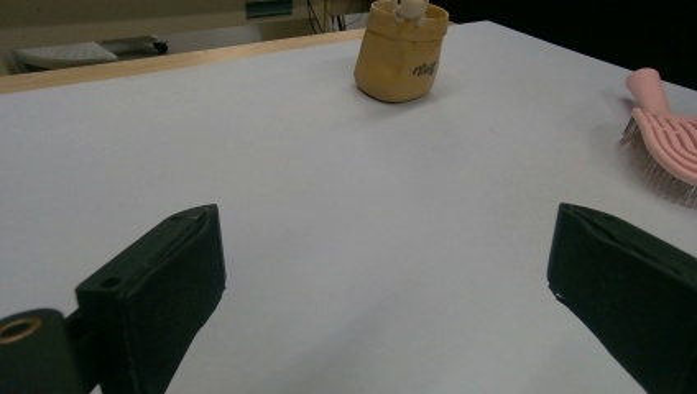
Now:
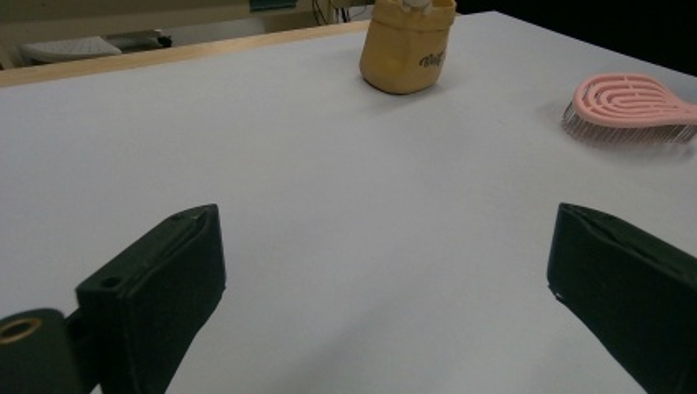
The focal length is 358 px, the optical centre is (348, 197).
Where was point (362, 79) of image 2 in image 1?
[356, 88]
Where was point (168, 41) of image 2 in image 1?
[164, 47]
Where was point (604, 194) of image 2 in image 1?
[594, 202]
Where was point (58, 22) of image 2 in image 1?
[54, 27]
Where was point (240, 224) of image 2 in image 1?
[234, 232]
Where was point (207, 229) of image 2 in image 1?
on the gripper
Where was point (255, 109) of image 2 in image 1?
[250, 117]
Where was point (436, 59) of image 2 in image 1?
[429, 69]
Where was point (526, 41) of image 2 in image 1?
[519, 51]
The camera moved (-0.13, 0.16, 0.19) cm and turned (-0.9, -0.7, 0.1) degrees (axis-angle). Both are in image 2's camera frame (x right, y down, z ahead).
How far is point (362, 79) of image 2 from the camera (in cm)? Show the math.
In image 1: (356, 88)
Lens distortion: small
Corrected for the turn = (356, 88) rotated by (0.9, 0.7, -0.1) degrees = (360, 82)
Disparity in y = 82 − 79 = 3 px, too small to triangulate
Estimated depth ≈ 36.5 cm
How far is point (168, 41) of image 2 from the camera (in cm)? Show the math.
In image 1: (164, 47)
Lens distortion: small
Corrected for the turn = (164, 47) rotated by (0.9, 0.7, -0.1) degrees = (168, 42)
Disparity in y = 42 − 41 = 1 px, too small to triangulate
Estimated depth ≈ 186.1 cm
